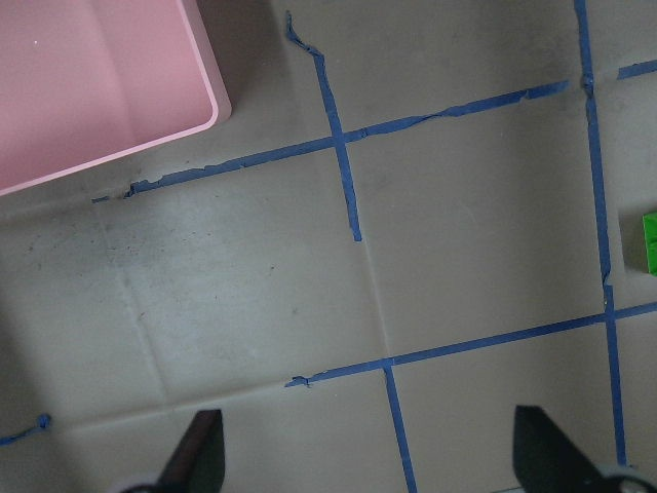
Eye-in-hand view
<question>How far is the spot at pixel (114, 36) from the spot at pixel (371, 24), in millimetres? Answer in a sentence.</question>
<answer>The actual distance between the spot at pixel (114, 36) and the spot at pixel (371, 24) is close to 233 millimeters.</answer>
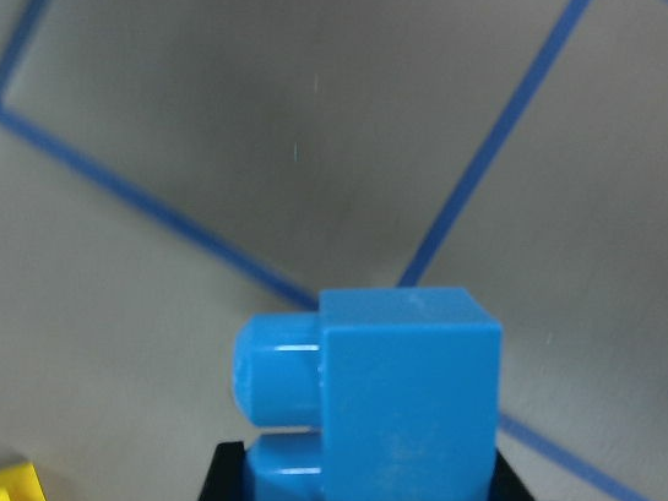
<question>How far is the spot at pixel (16, 493) from the spot at pixel (656, 370), in millimetres? Answer in a sentence.</question>
<answer>The actual distance between the spot at pixel (16, 493) and the spot at pixel (656, 370) is close to 366 millimeters.</answer>
